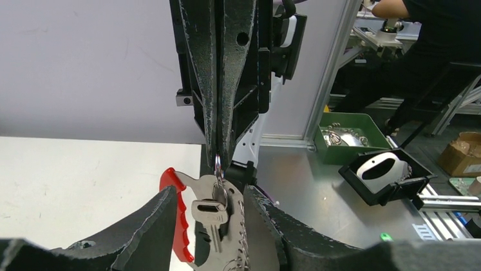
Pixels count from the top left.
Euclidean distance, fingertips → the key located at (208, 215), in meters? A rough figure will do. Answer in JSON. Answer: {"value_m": 0.03}
